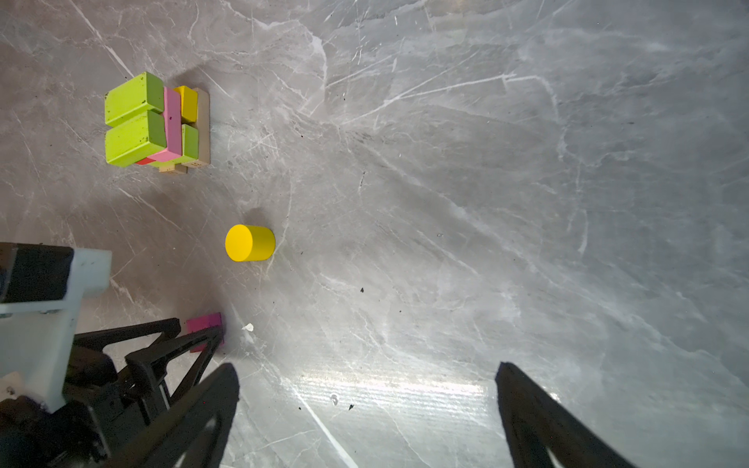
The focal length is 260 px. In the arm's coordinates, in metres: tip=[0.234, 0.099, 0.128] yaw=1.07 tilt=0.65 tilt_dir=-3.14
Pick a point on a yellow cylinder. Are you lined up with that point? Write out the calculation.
Yellow cylinder: at (251, 241)
Spot straight below the gripper: (414, 309)
Error right in the picture ≈ -0.132 m
Error up in the picture ≈ 0.051 m
Picture right, in the arm's axes = (cos(yaw), sin(yaw)) = (cos(1.07), sin(1.07)) = (0.480, 0.877)
Picture up, in the arm's axes = (-sin(yaw), cos(yaw)) = (-0.877, 0.480)
Move = error right × picture right + error up × picture up = -0.132 × (0.480, 0.877) + 0.051 × (-0.877, 0.480) = (-0.108, -0.091) m
Goal = tip + move = (0.234, 0.099) + (-0.108, -0.091) = (0.126, 0.008) m
Length of the move = √((-0.108)² + (-0.091)²) = 0.141 m
Lined up (within 0.02 m)? 0.141 ≥ 0.02, so no
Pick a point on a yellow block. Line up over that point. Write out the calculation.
Yellow block: at (188, 96)
Spot straight below the gripper: (414, 309)
Error right in the picture ≈ -0.221 m
Error up in the picture ≈ 0.191 m
Picture right, in the arm's axes = (cos(yaw), sin(yaw)) = (cos(1.07), sin(1.07)) = (0.480, 0.877)
Picture up, in the arm's axes = (-sin(yaw), cos(yaw)) = (-0.877, 0.480)
Move = error right × picture right + error up × picture up = -0.221 × (0.480, 0.877) + 0.191 × (-0.877, 0.480) = (-0.274, -0.102) m
Goal = tip + move = (0.234, 0.099) + (-0.274, -0.102) = (-0.040, -0.003) m
Length of the move = √((-0.274)² + (-0.102)²) = 0.292 m
Lined up before the move (within 0.02 m)? 0.292 ≥ 0.02, so no
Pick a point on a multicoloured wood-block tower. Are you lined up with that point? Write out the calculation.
Multicoloured wood-block tower: at (157, 119)
Spot straight below the gripper: (414, 309)
Error right in the picture ≈ -0.221 m
Error up in the picture ≈ 0.156 m
Picture right, in the arm's axes = (cos(yaw), sin(yaw)) = (cos(1.07), sin(1.07)) = (0.480, 0.877)
Picture up, in the arm's axes = (-sin(yaw), cos(yaw)) = (-0.877, 0.480)
Move = error right × picture right + error up × picture up = -0.221 × (0.480, 0.877) + 0.156 × (-0.877, 0.480) = (-0.243, -0.119) m
Goal = tip + move = (0.234, 0.099) + (-0.243, -0.119) = (-0.009, -0.020) m
Length of the move = √((-0.243)² + (-0.119)²) = 0.271 m
Lined up (within 0.02 m)? 0.271 ≥ 0.02, so no
